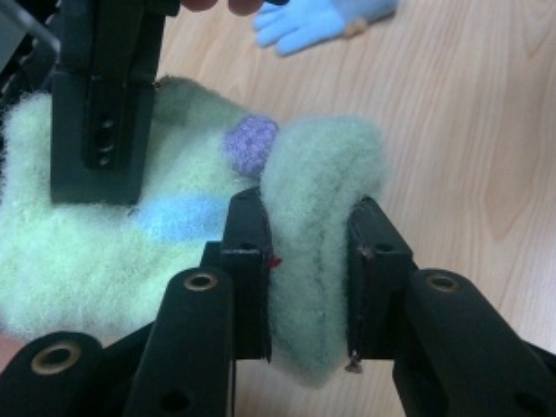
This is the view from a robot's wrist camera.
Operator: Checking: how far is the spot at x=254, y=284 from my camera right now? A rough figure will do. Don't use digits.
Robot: seventy-four millimetres
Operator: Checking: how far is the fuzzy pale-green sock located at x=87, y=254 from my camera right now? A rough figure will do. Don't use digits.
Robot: one hundred thirteen millimetres
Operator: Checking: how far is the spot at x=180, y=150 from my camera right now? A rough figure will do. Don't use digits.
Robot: one hundred three millimetres
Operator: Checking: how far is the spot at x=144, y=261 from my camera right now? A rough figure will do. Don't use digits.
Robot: ninety-eight millimetres
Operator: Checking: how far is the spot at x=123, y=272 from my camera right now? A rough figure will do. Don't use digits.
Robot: ninety-eight millimetres
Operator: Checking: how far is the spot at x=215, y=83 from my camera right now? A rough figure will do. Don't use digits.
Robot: three hundred sixty-eight millimetres
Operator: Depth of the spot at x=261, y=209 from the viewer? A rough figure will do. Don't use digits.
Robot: ninety millimetres
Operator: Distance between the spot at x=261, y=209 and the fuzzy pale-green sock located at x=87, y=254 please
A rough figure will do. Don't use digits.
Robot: fifty-nine millimetres
